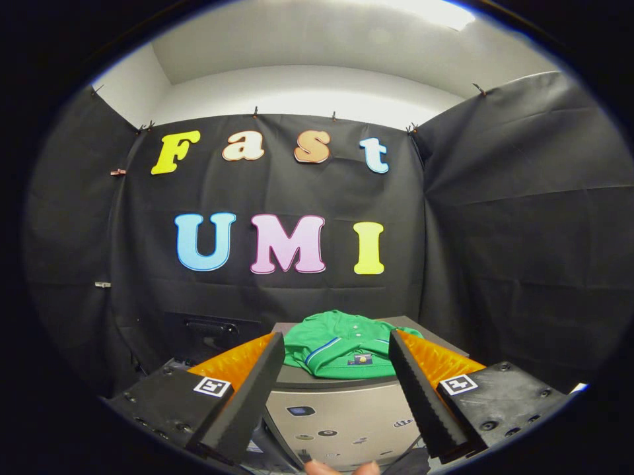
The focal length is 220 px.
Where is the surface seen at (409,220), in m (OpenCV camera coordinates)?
(0.482, -0.106, 1.063)

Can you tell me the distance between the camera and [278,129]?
3.607ft

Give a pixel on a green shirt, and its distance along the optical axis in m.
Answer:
(338,344), 0.385 m

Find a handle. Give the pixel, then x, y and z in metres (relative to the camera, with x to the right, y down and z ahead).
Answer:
[211,330], at (-0.322, 0.308, 0.533)

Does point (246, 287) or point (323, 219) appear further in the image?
point (323, 219)

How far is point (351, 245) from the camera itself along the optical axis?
1.054 meters

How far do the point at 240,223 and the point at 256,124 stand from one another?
2.301ft

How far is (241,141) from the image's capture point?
105.4 centimetres

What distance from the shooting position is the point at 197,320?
0.541 m

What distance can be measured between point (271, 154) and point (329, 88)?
81.0cm

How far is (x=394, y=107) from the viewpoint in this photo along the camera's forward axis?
121.3 centimetres

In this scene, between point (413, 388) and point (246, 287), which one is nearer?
point (413, 388)

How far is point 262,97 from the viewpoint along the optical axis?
114.9 centimetres

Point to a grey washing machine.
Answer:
[339,413]

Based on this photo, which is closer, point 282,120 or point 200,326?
point 200,326

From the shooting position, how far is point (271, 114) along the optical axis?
1.107 meters

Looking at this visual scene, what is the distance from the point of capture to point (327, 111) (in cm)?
118.0

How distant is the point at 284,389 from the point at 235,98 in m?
1.728

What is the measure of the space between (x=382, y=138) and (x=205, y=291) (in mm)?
1378

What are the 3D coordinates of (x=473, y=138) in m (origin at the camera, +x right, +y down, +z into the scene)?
(0.659, -0.515, 0.660)
